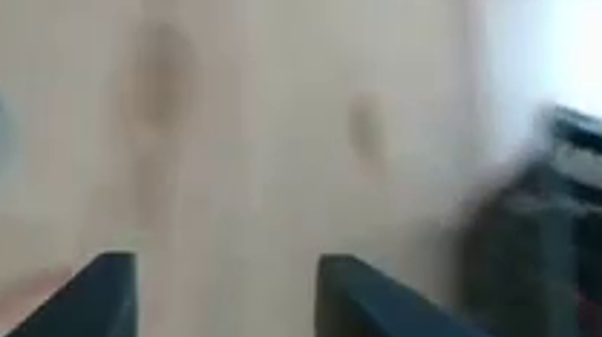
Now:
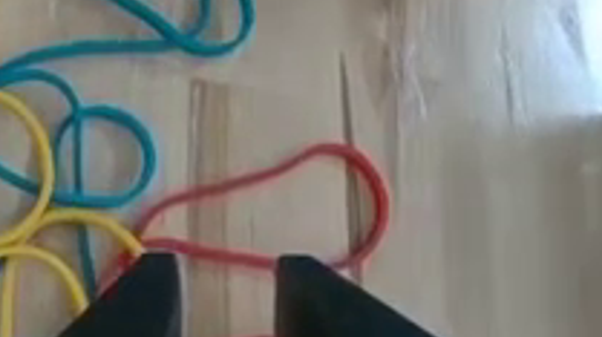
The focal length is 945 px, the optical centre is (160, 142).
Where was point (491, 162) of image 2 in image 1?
[256, 286]
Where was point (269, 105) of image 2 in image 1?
[10, 231]
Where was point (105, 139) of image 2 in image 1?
out of view
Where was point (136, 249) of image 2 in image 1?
out of view
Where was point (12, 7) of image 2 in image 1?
out of view
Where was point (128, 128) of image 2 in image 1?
out of view
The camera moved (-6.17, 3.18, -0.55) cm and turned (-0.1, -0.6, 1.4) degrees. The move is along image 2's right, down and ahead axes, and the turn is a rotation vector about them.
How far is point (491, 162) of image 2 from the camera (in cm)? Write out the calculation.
In image 1: (256, 286)
Lens distortion: small
Without the rotation = (256, 286) rotated by (0.1, 0.6, -1.4) degrees = (269, 282)
Disparity in x = 269 - 491 = -222 px
Pixels from centre = 269 - 160 = 109 px
Depth = (focal length * move right - pixels from centre * move ahead) / disparity = (945 * (-6.17) - 109 * (-0.55)) / (-222) = (-5830.65 - (-59.95)) / (-222) = -5770.7 / (-222) = 26.0 cm
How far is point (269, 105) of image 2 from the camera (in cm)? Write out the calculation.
In image 1: (10, 231)
Lens distortion: small
Without the rotation = (10, 231) rotated by (0.1, 0.6, -1.4) degrees = (22, 233)
Disparity in x = 22 - 269 = -247 px
Pixels from centre = 22 - 160 = -138 px
Depth = (focal length * move right - pixels from centre * move ahead) / disparity = (945 * (-6.17) - (-138) * (-0.55)) / (-247) = (-5830.65 - 75.9) / (-247) = -5906.55 / (-247) = 23.9 cm
